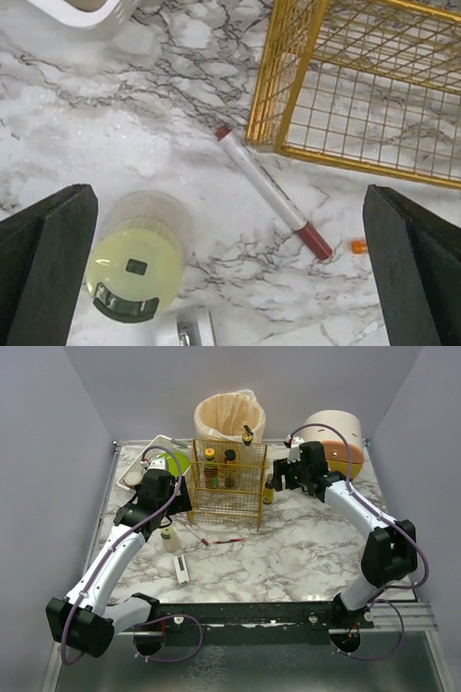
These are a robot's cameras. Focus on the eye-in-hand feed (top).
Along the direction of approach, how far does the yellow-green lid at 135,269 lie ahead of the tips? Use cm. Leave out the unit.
2
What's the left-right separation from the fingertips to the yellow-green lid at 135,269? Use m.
left: 0.05
